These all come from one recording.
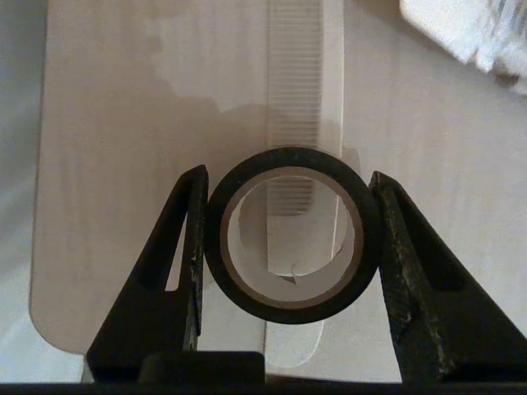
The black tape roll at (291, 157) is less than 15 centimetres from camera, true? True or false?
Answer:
True
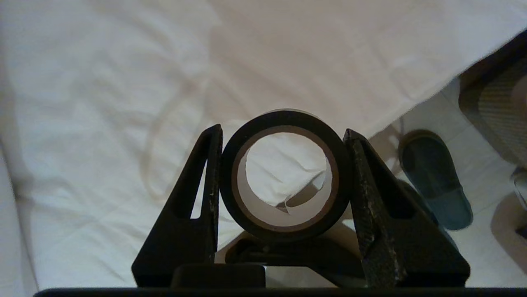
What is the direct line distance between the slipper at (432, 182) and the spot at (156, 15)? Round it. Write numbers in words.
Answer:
Sixty-four centimetres
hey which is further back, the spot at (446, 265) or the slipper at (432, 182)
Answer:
The slipper at (432, 182)
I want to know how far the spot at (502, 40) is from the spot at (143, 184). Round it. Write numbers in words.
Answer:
Twenty-seven centimetres
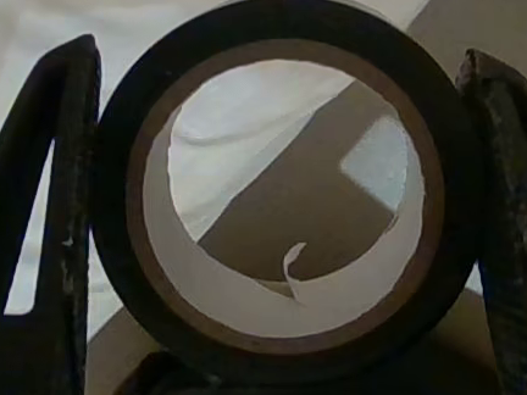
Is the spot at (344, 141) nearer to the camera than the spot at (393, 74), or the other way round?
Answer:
The spot at (393, 74)
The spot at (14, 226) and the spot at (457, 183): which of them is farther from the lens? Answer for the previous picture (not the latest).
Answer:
The spot at (457, 183)
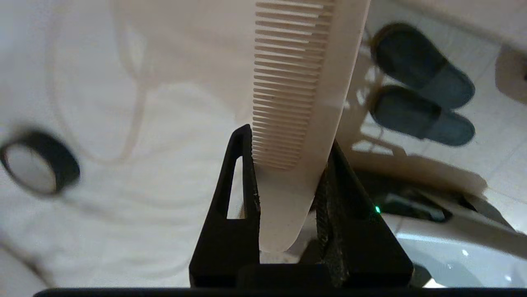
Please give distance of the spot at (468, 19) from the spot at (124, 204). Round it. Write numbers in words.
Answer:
Seventy centimetres
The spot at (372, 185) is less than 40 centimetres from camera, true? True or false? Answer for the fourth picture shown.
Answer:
False
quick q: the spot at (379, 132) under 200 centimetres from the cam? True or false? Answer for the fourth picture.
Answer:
True
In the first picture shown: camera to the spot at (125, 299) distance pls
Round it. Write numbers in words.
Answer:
Seven centimetres
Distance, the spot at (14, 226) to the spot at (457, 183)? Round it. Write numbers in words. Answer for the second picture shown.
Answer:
Seventy-six centimetres
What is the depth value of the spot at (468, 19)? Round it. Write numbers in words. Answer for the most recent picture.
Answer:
Fifty-four centimetres
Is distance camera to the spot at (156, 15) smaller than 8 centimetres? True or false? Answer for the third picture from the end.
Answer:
False
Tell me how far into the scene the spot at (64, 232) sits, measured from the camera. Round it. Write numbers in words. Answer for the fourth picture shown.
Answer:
Twenty-seven centimetres
